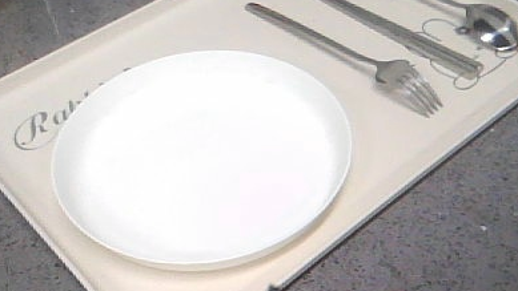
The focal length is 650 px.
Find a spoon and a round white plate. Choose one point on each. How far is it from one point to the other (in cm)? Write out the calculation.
Spoon: at (490, 27), depth ≈ 48.3 cm
Round white plate: at (200, 160), depth ≈ 41.4 cm
Gap in the image plane ≈ 23.1 cm
Depth gap = 48.3 − 41.4 = 6.9 cm
Straight-line distance = √(gap in the image plane² + depth gap²) = √(23.1² + 6.9²) = 24.1 cm
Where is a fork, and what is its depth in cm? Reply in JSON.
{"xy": [396, 73], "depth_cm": 45.8}
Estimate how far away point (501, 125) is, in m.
0.425
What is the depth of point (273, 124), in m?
0.430
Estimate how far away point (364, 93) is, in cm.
45.1
